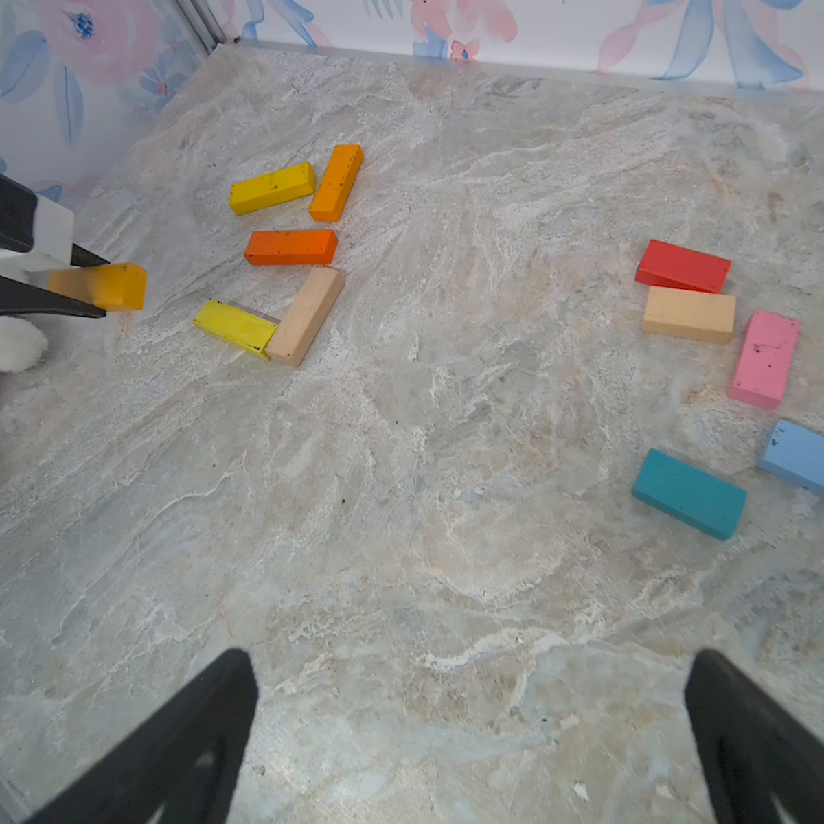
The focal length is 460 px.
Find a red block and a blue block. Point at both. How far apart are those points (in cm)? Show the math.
Red block: pixel (676, 267), depth: about 35.0 cm
Blue block: pixel (676, 487), depth: about 28.8 cm
Gap in the image plane: about 14.9 cm
Depth gap = 35.0 - 28.8 = 6.2 cm
Total distance = sqrt(gap in the image plane^2 + depth gap^2) = sqrt(14.9^2 + 6.2^2) = 16.1 cm
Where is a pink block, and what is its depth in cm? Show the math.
Position in the image: (758, 384)
Edges: (752, 404), (779, 315)
Apparent size = sqrt((779 - 752)^2 + (404 - 315)^2) = 93 px
Actual size: about 6.4 cm
Distance from the camera = focal length * actual size / apparent size = 460 * 6.4 / 93 = 31.7 cm
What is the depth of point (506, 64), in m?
0.526
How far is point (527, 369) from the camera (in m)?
0.356
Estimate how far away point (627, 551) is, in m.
0.291
